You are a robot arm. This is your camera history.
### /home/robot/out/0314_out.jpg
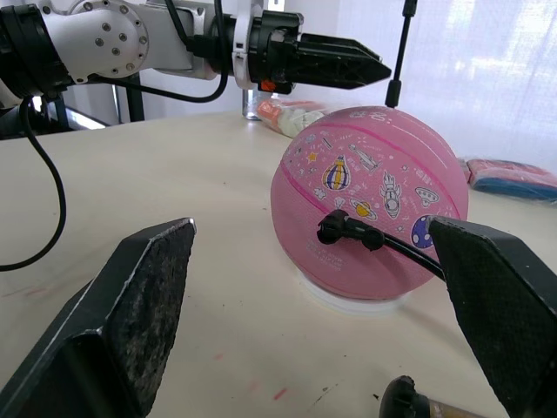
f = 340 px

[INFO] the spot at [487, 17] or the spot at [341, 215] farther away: The spot at [487, 17]
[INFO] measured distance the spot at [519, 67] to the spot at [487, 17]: 5 inches
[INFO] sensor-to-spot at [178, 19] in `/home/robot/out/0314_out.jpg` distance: 10 inches
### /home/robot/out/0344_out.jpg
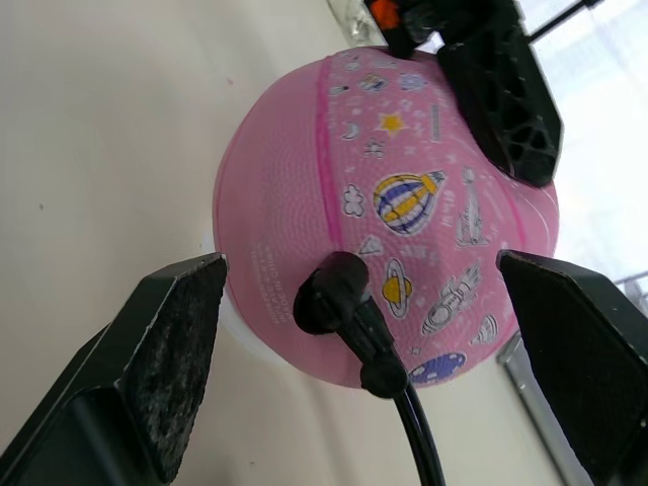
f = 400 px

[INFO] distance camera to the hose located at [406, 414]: 5 inches
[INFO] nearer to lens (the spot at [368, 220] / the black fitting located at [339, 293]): The black fitting located at [339, 293]
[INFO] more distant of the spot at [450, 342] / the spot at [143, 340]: The spot at [450, 342]
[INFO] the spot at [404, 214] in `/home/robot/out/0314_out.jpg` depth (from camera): 9 inches
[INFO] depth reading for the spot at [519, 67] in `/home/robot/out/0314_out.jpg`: 26 inches
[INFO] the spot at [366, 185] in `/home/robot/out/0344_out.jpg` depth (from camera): 5 inches
